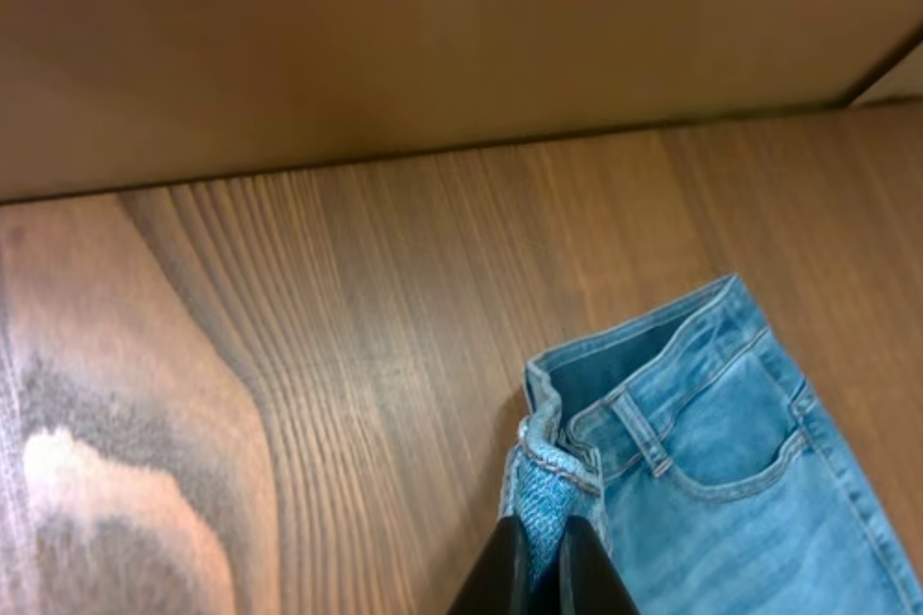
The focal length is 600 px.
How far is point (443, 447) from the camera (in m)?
0.317
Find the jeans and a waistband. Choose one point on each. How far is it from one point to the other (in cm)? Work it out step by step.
Jeans: at (682, 445), depth ≈ 35.0 cm
Waistband: at (720, 315), depth ≈ 37.6 cm
Offset in the image plane ≈ 8.2 cm
Depth offset = 37.6 − 35.0 = 2.6 cm
Total distance = √(offset in the image plane² + depth offset²) = √(8.2² + 2.6²) = 8.6 cm
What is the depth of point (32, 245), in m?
0.289
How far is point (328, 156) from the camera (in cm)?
34.1
